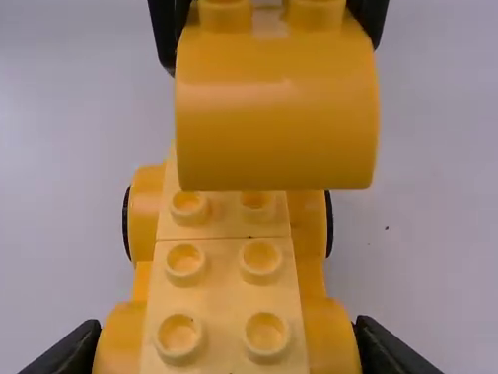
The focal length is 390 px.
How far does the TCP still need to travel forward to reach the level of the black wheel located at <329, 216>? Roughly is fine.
~3 centimetres.

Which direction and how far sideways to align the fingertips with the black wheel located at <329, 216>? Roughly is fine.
3 centimetres to the right.

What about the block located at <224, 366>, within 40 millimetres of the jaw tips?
Yep.

